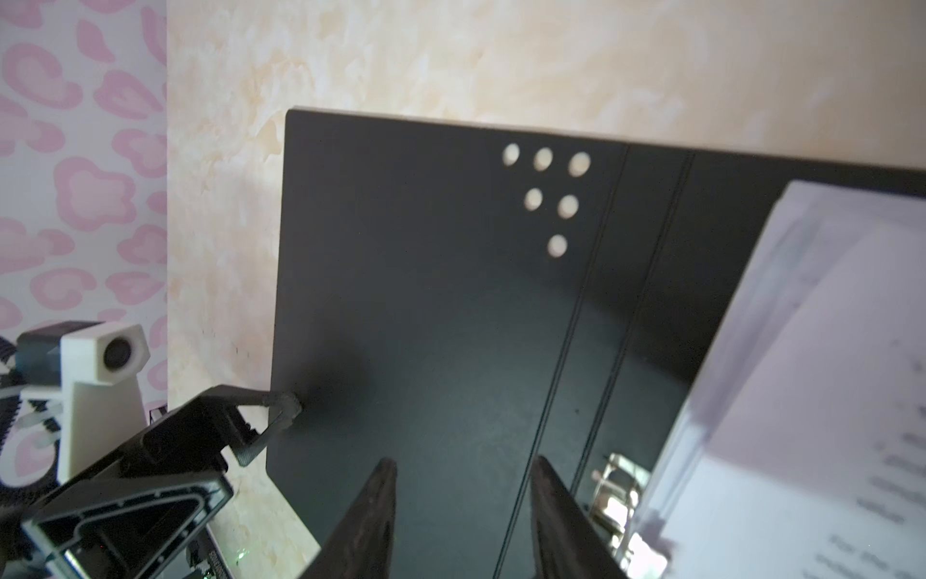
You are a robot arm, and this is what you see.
Prompt: Does the clip seen at (614,481) lie closer than 200 millimeters to the tips of the claw?
Options: Yes | No
Response: Yes

